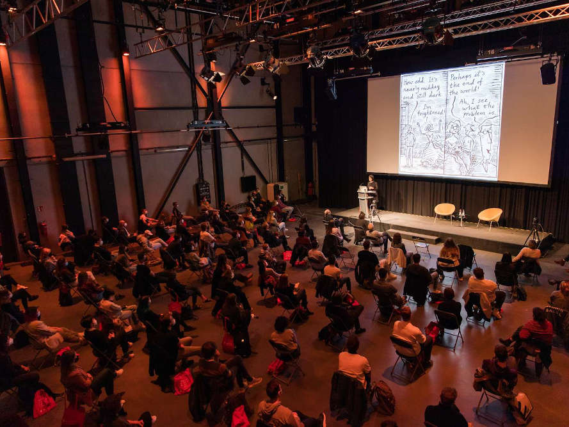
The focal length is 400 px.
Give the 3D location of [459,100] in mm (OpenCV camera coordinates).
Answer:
(4897, -3177, 11372)

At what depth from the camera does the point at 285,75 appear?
16.4 metres

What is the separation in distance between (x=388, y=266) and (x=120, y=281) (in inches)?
228

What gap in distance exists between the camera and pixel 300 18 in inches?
323

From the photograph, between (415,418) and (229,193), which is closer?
(415,418)

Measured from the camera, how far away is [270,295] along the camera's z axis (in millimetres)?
8091

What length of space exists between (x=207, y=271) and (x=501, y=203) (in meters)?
8.38

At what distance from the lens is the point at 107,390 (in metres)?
4.92

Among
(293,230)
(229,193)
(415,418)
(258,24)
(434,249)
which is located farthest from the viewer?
(229,193)

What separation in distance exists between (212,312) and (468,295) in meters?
4.25

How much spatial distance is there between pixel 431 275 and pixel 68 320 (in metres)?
6.70

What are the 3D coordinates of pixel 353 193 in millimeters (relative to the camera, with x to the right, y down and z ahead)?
(2581, -767, 15107)

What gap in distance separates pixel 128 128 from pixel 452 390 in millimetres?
11314

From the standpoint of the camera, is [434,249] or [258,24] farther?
[434,249]

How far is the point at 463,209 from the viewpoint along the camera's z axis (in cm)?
1207

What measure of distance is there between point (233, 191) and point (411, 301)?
9.40 m

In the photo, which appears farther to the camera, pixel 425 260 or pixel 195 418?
pixel 425 260

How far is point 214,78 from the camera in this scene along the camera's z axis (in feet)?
38.2

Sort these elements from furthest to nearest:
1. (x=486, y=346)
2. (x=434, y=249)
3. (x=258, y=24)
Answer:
(x=434, y=249) → (x=258, y=24) → (x=486, y=346)

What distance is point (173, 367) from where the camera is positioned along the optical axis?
5173mm

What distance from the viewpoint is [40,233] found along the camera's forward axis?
1100 centimetres

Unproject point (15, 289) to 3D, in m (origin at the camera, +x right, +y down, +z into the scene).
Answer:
(-5.62, 1.57, 8.33)

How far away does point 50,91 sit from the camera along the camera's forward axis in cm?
1065
